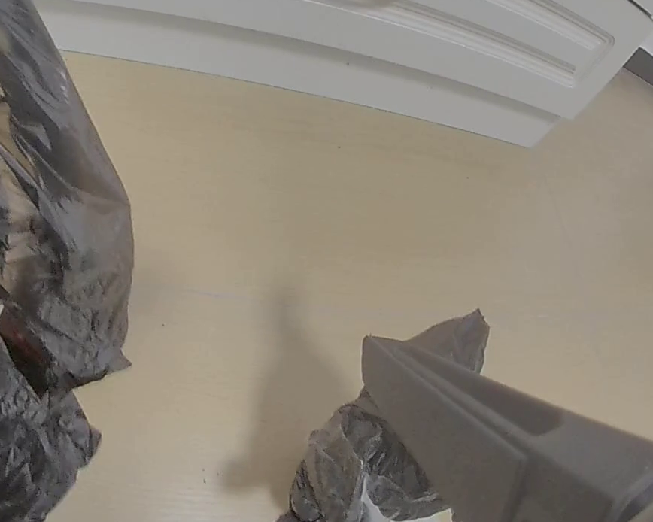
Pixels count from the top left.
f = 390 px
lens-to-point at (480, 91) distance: 19 in
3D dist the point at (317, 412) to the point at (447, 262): 8 in
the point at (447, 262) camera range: 17 in
